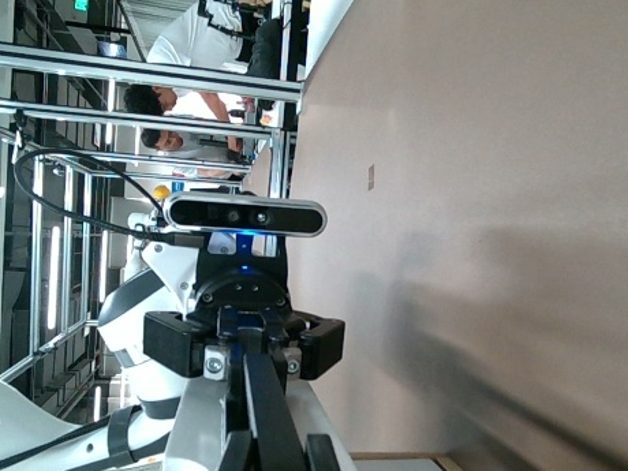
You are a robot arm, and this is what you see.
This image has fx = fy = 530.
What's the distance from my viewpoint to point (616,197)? 24.4 centimetres.
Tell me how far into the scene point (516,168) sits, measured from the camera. 33.1 centimetres.
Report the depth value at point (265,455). 14.1 centimetres.
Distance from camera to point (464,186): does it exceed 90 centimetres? No.
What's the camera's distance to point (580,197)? 26.9 centimetres.
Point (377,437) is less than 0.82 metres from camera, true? Yes.
